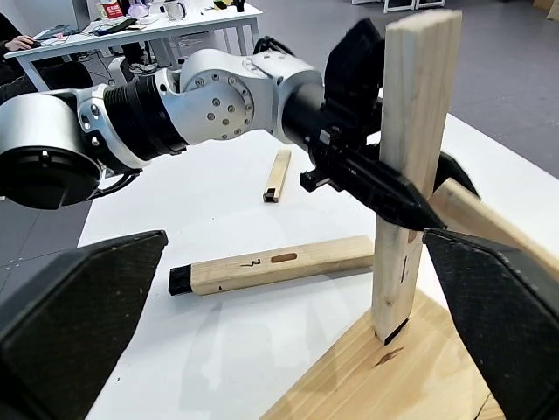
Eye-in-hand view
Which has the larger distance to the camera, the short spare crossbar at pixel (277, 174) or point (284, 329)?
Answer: The short spare crossbar at pixel (277, 174).
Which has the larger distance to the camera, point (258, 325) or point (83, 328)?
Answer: Point (258, 325).
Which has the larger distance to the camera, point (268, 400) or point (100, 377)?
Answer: Point (268, 400).
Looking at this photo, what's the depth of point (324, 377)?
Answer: ~23.2 centimetres.
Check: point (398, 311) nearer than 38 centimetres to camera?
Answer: Yes.
